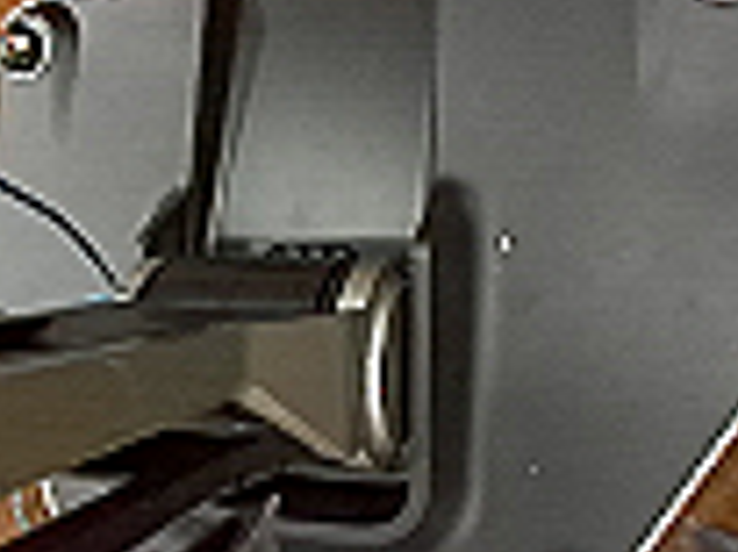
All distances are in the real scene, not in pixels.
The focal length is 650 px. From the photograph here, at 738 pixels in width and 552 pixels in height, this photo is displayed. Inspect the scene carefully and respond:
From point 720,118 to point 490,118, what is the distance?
13.3 cm

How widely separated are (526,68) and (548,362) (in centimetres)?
18.5

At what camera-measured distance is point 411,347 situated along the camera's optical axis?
0.373 meters

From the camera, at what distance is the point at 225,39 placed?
1.697 feet

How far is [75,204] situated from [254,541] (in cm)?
48.0

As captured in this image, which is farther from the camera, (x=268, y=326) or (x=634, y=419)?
(x=634, y=419)

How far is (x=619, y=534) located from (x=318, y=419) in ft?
0.633

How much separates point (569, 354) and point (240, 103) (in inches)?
12.59

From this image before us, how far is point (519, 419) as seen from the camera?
391 millimetres

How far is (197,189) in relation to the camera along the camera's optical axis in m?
0.500

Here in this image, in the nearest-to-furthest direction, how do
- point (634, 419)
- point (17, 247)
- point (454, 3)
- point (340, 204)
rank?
point (634, 419) → point (454, 3) → point (340, 204) → point (17, 247)

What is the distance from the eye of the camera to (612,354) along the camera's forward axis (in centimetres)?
38.0

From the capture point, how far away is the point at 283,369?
300 mm

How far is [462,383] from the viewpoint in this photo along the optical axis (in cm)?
40.1

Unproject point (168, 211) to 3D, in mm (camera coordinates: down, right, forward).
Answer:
(-50, -153, 497)

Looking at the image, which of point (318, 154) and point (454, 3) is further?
point (318, 154)

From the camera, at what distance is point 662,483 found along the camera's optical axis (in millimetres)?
369

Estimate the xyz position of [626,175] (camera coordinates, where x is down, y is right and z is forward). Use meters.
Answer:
(-0.061, 0.155, 0.385)

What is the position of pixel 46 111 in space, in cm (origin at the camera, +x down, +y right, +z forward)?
(-14.0, -27.1, 54.6)

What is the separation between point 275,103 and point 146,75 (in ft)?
0.350

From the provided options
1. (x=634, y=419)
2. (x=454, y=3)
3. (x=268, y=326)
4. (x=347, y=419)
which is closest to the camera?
(x=268, y=326)

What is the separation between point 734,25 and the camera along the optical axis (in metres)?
0.369
